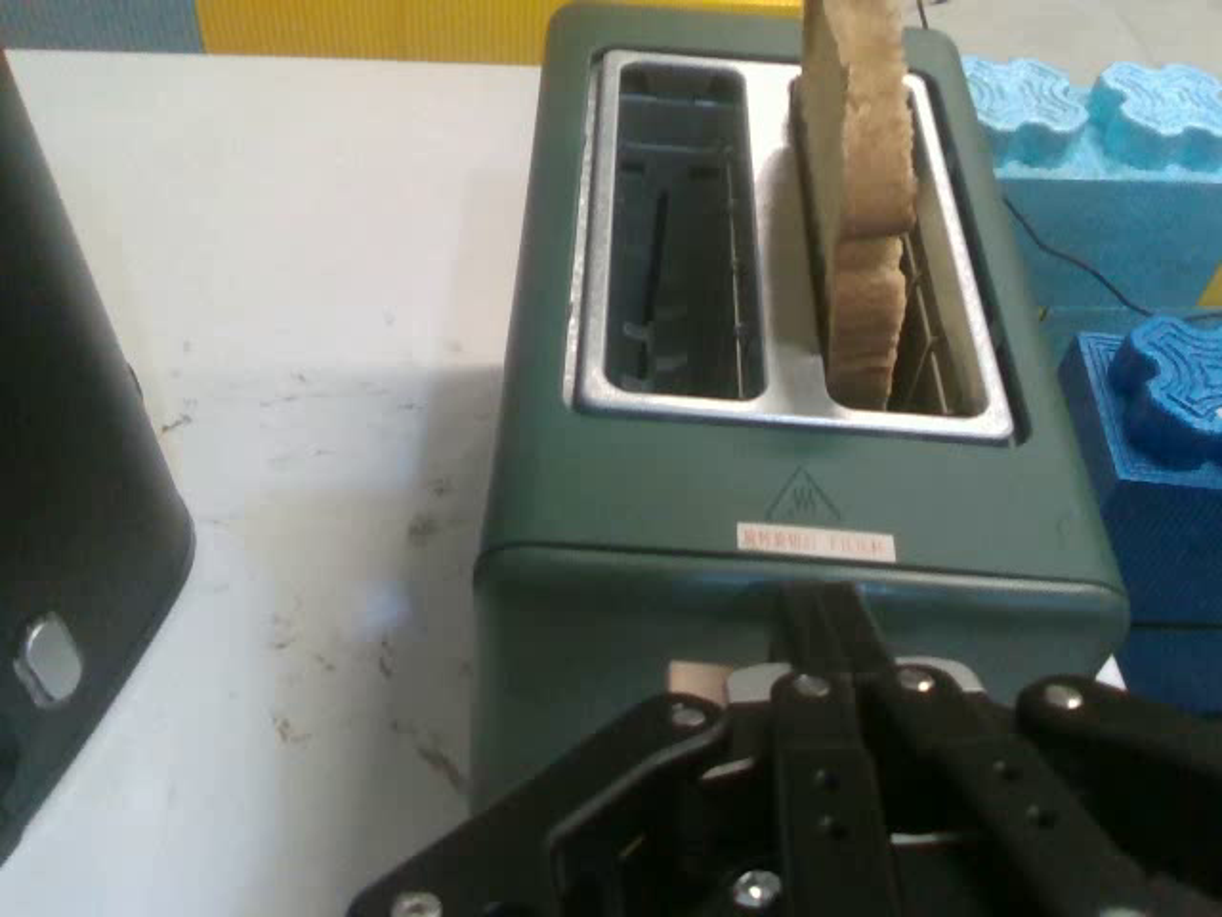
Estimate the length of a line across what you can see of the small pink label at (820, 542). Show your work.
True size ~ 3.0 cm
Edges: (738, 535), (894, 549)
Size in the image = sqrt((894 - 738)**2 + (549 - 535)**2) = 157 px
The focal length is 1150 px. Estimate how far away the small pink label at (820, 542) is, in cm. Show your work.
Distance from the camera = focal length * true size / size in the image = 1150 * 3.0 / 157 = 22.0 cm
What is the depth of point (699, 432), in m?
0.238
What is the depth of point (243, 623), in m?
0.380
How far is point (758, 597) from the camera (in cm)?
21.8
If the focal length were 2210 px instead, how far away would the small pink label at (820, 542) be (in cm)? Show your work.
Distance from the camera = focal length * true size / size in the image = 2210 * 3.0 / 157 = 42.2 cm
